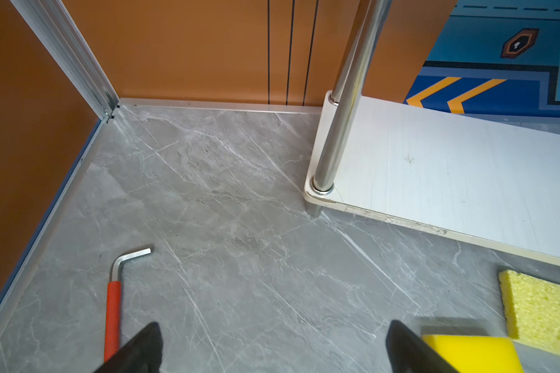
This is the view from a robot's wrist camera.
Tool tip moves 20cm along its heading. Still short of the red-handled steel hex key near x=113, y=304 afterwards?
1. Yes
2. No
2. No

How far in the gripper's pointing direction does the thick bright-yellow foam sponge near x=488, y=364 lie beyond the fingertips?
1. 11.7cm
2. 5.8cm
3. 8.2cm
3. 8.2cm

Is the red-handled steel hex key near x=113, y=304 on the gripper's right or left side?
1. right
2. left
2. left

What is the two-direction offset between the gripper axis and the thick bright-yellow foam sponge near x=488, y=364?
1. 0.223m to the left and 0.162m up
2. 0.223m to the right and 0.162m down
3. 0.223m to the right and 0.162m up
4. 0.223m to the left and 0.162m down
2. 0.223m to the right and 0.162m down

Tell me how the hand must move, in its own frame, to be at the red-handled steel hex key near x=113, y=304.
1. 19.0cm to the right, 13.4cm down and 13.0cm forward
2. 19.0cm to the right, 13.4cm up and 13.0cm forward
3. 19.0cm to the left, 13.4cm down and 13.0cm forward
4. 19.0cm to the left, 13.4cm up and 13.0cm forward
3. 19.0cm to the left, 13.4cm down and 13.0cm forward

